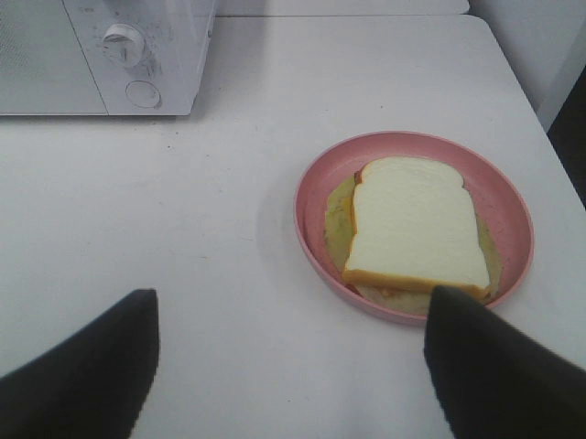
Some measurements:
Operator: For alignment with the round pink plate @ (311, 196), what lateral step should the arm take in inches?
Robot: The side offset from the fingertips to the round pink plate @ (311, 196) works out to 1.0 inches right.
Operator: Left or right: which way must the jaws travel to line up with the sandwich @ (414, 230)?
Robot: Relative to the end effector, the sandwich @ (414, 230) falls on the right.
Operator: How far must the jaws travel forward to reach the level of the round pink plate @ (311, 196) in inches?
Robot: The approach-axis offset between the TCP and the round pink plate @ (311, 196) is 12.3 inches.
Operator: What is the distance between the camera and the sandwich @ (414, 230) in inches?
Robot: The depth at the sandwich @ (414, 230) is 14.6 inches.
